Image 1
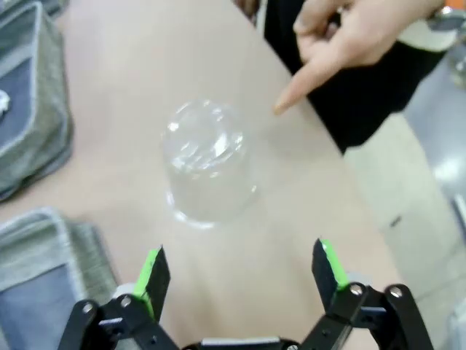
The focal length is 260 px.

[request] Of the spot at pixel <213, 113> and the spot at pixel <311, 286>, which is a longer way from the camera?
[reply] The spot at pixel <311, 286>.
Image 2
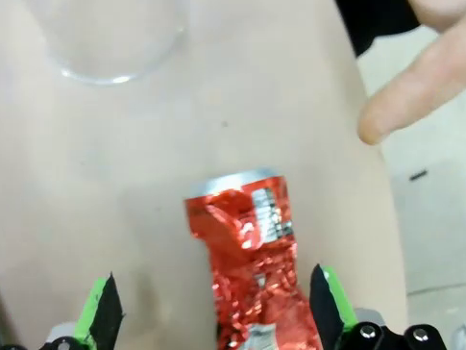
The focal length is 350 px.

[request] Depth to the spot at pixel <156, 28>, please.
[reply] 0.199 meters.
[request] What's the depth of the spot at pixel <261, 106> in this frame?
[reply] 0.203 meters.
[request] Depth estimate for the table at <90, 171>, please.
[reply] 0.189 meters.
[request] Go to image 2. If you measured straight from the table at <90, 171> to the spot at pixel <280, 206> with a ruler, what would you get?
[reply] 0.110 meters.
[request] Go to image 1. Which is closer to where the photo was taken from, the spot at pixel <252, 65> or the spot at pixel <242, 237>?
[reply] The spot at pixel <242, 237>.
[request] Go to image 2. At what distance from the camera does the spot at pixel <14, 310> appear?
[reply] 0.177 meters.
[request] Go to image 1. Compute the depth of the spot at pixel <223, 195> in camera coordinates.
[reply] 0.264 meters.
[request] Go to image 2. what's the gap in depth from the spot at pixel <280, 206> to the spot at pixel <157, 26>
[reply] 0.050 meters.
